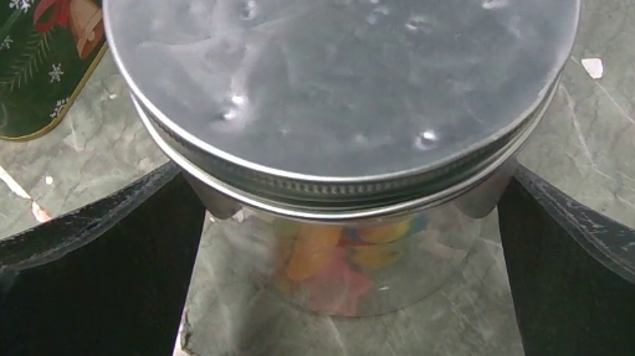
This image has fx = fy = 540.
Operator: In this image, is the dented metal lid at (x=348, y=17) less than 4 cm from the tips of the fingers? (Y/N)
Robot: N
